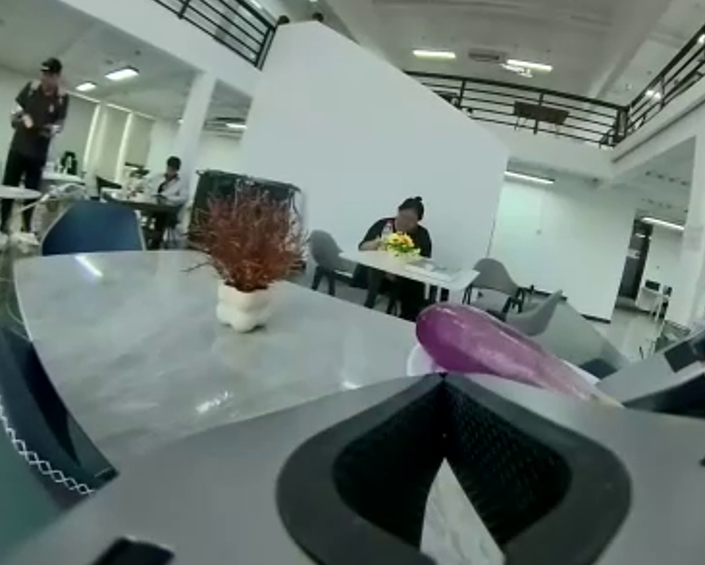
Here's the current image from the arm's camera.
**Point to the eggplant, then give the depth in m. If it isn't there, say n/a.**
(x=492, y=344), 0.17 m

